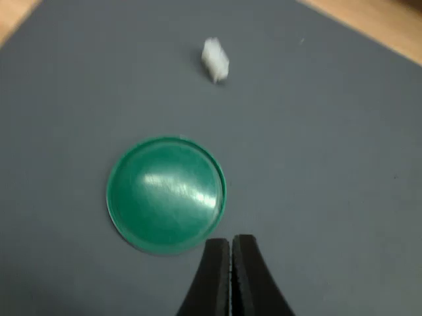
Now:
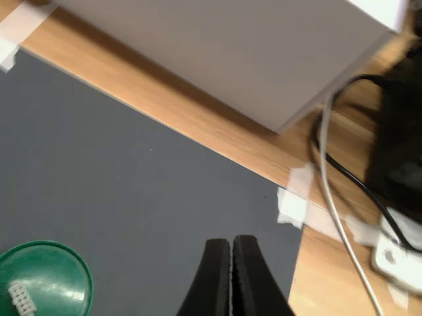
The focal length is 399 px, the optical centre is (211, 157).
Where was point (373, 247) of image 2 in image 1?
out of view
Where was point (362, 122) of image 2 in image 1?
out of view
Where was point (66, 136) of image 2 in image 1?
[202, 21]
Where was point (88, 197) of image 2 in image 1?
[223, 93]
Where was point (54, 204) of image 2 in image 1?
[187, 98]
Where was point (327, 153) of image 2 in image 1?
out of view
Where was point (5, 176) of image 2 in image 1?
[138, 64]
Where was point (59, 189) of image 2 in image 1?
[193, 82]
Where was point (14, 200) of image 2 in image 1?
[147, 91]
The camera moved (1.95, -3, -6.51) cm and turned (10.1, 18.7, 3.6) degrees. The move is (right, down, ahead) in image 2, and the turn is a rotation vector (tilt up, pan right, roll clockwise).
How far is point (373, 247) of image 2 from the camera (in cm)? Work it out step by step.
Same point in image 1: out of view, so can't triangulate
Depth by eye ≈ 46.0 cm
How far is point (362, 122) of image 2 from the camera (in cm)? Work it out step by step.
Same point in image 1: out of view, so can't triangulate
Depth by eye ≈ 54.2 cm
